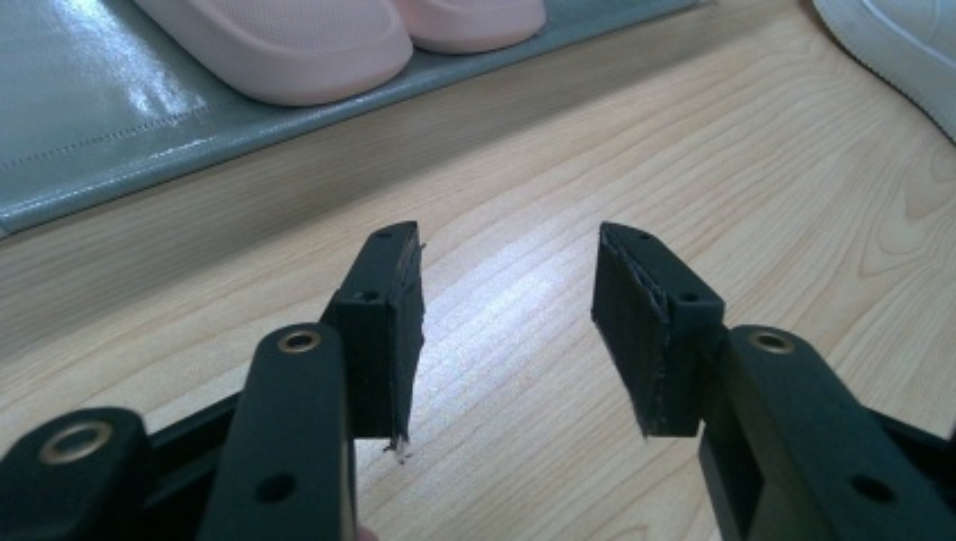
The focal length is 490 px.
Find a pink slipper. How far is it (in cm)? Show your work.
Location: (296, 50)
Opposite edges: (190, 52), (411, 52)
Size in pixels = 411 − 190 = 221 px
True size ≈ 9.1 cm
Distance from the camera = focal length × true size / size in pixels = 490 × 9.1 / 221 = 20.2 cm
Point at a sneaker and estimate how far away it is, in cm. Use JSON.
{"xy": [893, 32], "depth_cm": 34.2}
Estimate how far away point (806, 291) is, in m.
0.224
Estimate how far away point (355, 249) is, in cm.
18.5
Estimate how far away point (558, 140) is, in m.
0.245
